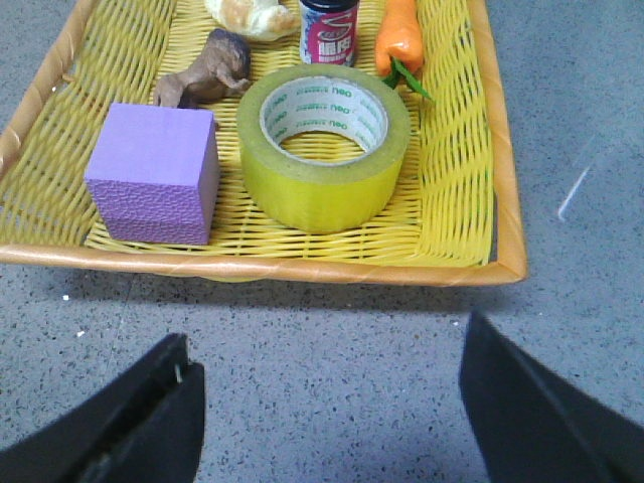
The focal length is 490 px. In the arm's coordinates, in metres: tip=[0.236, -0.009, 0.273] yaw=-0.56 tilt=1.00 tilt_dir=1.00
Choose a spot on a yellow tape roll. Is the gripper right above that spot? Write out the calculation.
Yellow tape roll: at (316, 196)
Going straight down, the gripper lands: below the image
Error right in the image ~ -0.004 m
Error up in the image ~ 0.146 m
Image right, in the arm's axes = (cos(yaw), sin(yaw)) = (cos(-0.56), sin(-0.56)) = (0.847, -0.531)
Image up, in the arm's axes = (-sin(yaw), cos(yaw)) = (0.531, 0.847)
Move = error right * image right + error up * image up = -0.004 * (0.847, -0.531) + 0.146 * (0.531, 0.847) = (0.074, 0.126) m
Target = tip + move = (0.236, -0.009) + (0.074, 0.126) = (0.310, 0.117) m
Length of the move = sqrt(0.074**2 + 0.126**2) = 0.146 m
Lined up (within 0.02 m)? 0.146 >= 0.02, so no
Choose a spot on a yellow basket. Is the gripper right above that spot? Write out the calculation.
Yellow basket: at (453, 211)
Going straight down, the gripper lands: below the image
Error right in the image ~ 0.080 m
Error up in the image ~ 0.148 m
Image right, in the arm's axes = (cos(yaw), sin(yaw)) = (cos(-0.56), sin(-0.56)) = (0.847, -0.531)
Image up, in the arm's axes = (-sin(yaw), cos(yaw)) = (0.531, 0.847)
Move = error right * image right + error up * image up = 0.080 * (0.847, -0.531) + 0.148 * (0.531, 0.847) = (0.146, 0.083) m
Target = tip + move = (0.236, -0.009) + (0.146, 0.083) = (0.382, 0.074) m
Length of the move = sqrt(0.146**2 + 0.083**2) = 0.168 m
Lined up (within 0.02 m)? 0.168 >= 0.02, so no
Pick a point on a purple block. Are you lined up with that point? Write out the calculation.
Purple block: at (153, 170)
Going straight down, the gripper lands: below the image
Error right in the image ~ -0.092 m
Error up in the image ~ 0.145 m
Image right, in the arm's axes = (cos(yaw), sin(yaw)) = (cos(-0.56), sin(-0.56)) = (0.847, -0.531)
Image up, in the arm's axes = (-sin(yaw), cos(yaw)) = (0.531, 0.847)
Move = error right * image right + error up * image up = -0.092 * (0.847, -0.531) + 0.145 * (0.531, 0.847) = (-0.001, 0.172) m
Target = tip + move = (0.236, -0.009) + (-0.001, 0.172) = (0.235, 0.163) m
Length of the move = sqrt((-0.001)**2 + 0.172**2) = 0.172 m
Lined up (within 0.02 m)? 0.172 >= 0.02, so no
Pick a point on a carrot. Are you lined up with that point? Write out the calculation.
Carrot: at (398, 39)
Going straight down, the gripper lands: below the image
Error right in the image ~ 0.061 m
Error up in the image ~ 0.302 m
Image right, in the arm's axes = (cos(yaw), sin(yaw)) = (cos(-0.56), sin(-0.56)) = (0.847, -0.531)
Image up, in the arm's axes = (-sin(yaw), cos(yaw)) = (0.531, 0.847)
Move = error right * image right + error up * image up = 0.061 * (0.847, -0.531) + 0.302 * (0.531, 0.847) = (0.212, 0.223) m
Target = tip + move = (0.236, -0.009) + (0.212, 0.223) = (0.448, 0.214) m
Length of the move = sqrt(0.212**2 + 0.223**2) = 0.308 m
Lined up (within 0.02 m)? 0.308 >= 0.02, so no
